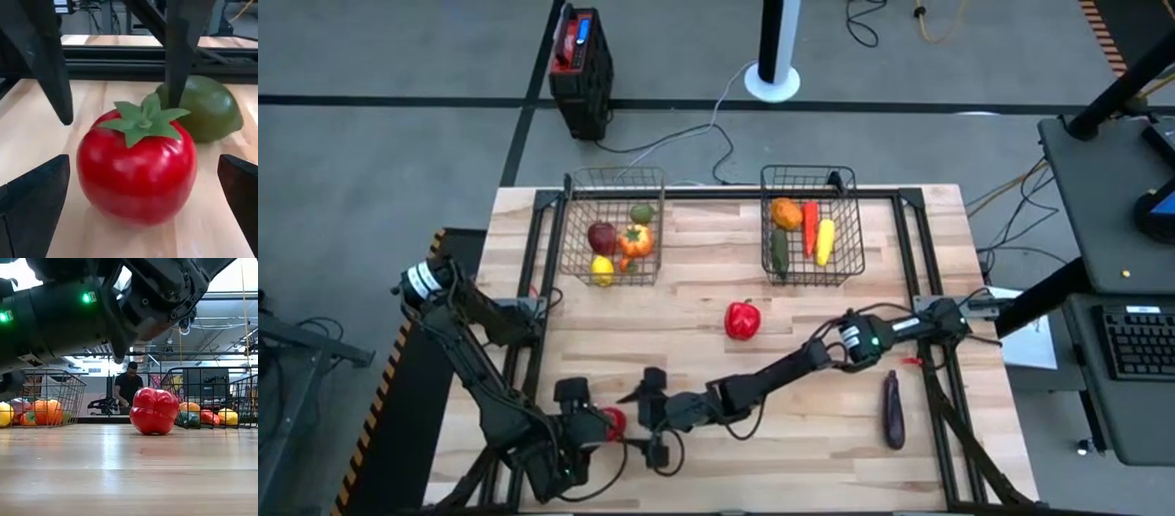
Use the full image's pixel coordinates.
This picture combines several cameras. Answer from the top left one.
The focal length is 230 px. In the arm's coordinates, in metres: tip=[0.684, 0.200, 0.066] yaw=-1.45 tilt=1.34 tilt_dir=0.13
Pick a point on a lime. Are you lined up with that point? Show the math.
Lime: at (204, 107)
Going straight down, the gripper lands at: (150, 166)
Error right in the picture ≈ 0.048 m
Error up in the picture ≈ 0.078 m
Picture right, in the arm's axes = (cos(yaw), sin(yaw)) = (cos(-1.45), sin(-1.45)) = (0.121, -0.993)
Picture up, in the arm's axes = (-sin(yaw), cos(yaw)) = (0.993, 0.121)
Move = error right × picture right + error up × picture up = 0.048 × (0.121, -0.993) + 0.078 × (0.993, 0.121) = (0.083, -0.038) m
Target = tip + move = (0.684, 0.200) + (0.083, -0.038) = (0.767, 0.162) m
Distance to move = √(0.083² + (-0.038)²) = 0.091 m
Lined up (within 0.02 m)? 0.091 ≥ 0.02, so no
